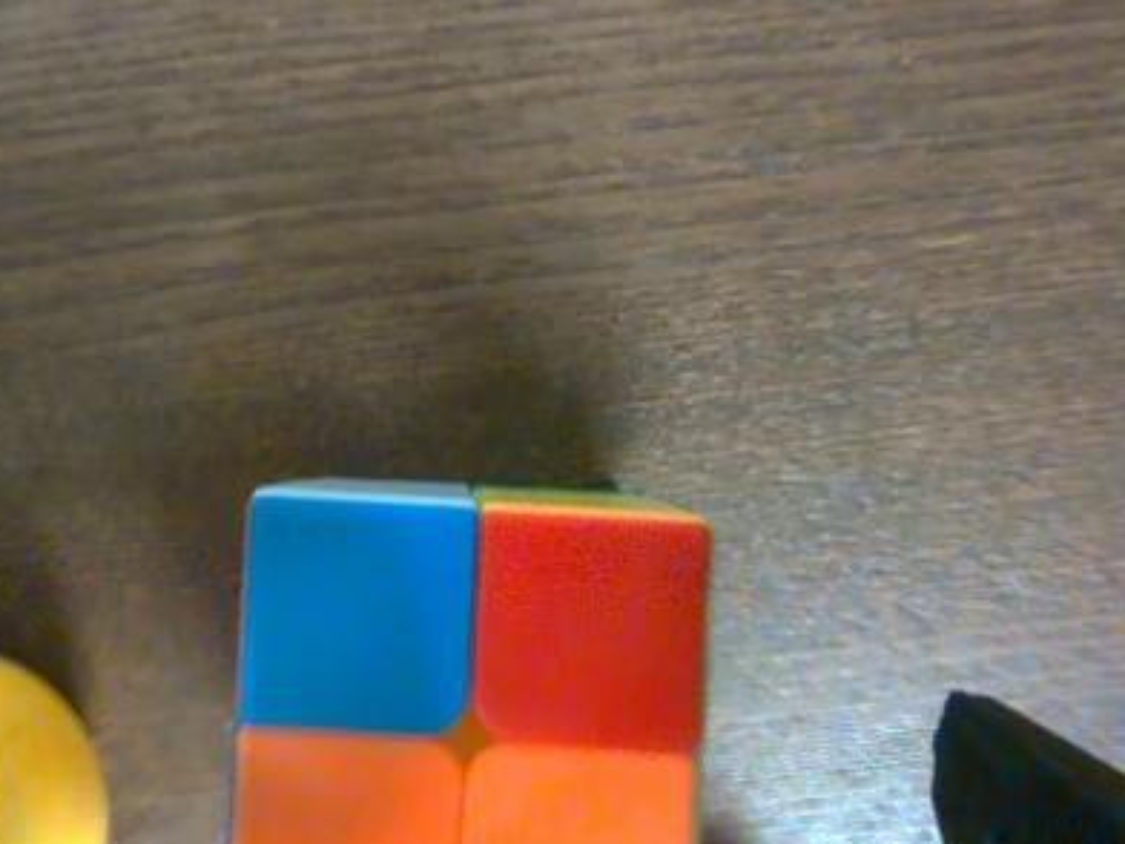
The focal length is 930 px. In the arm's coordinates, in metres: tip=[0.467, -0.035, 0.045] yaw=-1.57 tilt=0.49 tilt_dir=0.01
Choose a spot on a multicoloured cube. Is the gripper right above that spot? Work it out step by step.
Multicoloured cube: pixel (474, 621)
Going straight down, the gripper lands at: (429, 749)
Offset right in the picture ≈ 0.004 m
Offset up in the picture ≈ 0.013 m
Picture right, in the arm's axes = (cos(yaw), sin(yaw)) = (cos(-1.57), sin(-1.57)) = (0.001, -1.000)
Picture up, in the arm's axes = (-sin(yaw), cos(yaw)) = (1.000, 0.001)
Move = offset right * picture right + offset up * picture up = 0.004 * (0.001, -1.000) + 0.013 * (1.000, 0.001) = (0.013, -0.004) m
New position = tip + move = (0.467, -0.035) + (0.013, -0.004) = (0.480, -0.039) m
Length of the move = sqrt(0.013^2 + (-0.004)^2) = 0.014 m
Lined up (within 0.02 m)? 0.014 < 0.02, so yes
